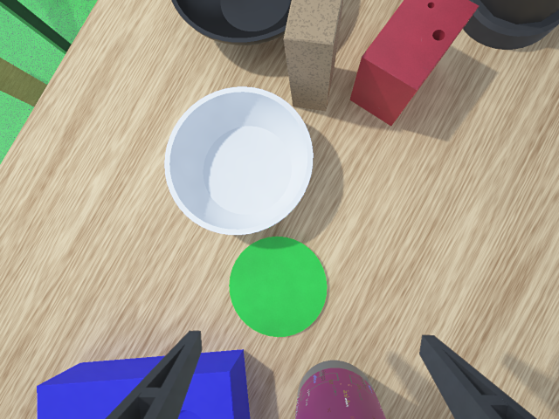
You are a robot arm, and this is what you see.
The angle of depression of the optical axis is 81 deg.
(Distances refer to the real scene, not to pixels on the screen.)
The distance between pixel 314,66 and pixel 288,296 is 7 inches.
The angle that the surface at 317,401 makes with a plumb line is 0 deg.
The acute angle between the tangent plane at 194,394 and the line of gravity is 90 deg.
